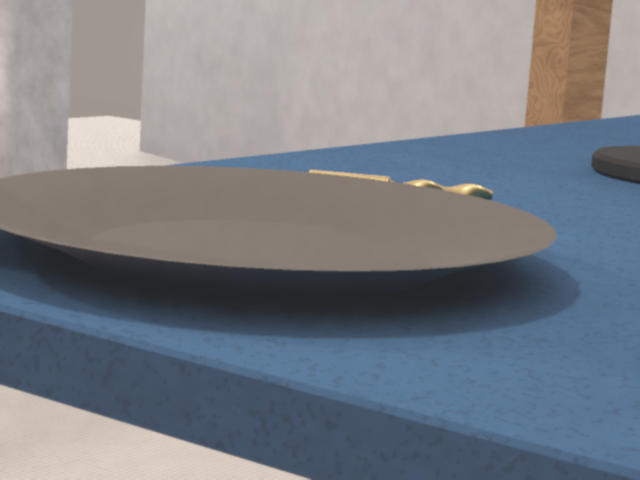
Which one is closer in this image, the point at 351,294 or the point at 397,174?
the point at 351,294

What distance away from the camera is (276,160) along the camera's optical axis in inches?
37.88

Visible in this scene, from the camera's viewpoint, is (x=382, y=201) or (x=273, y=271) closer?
(x=273, y=271)

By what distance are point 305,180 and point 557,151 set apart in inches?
16.89

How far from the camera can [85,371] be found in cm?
49.8

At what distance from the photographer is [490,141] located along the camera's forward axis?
1.164 metres

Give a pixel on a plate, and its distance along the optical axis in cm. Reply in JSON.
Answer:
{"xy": [264, 229], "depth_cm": 68.2}

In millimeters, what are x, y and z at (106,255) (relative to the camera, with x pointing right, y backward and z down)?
(-77, -522, 6)

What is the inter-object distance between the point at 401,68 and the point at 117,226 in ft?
12.704

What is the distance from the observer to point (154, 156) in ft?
18.543

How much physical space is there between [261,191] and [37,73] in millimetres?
3164

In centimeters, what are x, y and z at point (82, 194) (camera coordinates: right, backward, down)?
(-11.2, -68.5, -2.1)

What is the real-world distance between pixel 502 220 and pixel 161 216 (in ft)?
0.529

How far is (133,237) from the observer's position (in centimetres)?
64.1

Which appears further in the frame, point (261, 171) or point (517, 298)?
point (261, 171)

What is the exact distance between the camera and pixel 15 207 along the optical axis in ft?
2.069

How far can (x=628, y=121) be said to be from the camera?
1426 mm

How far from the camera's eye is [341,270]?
1.670 ft
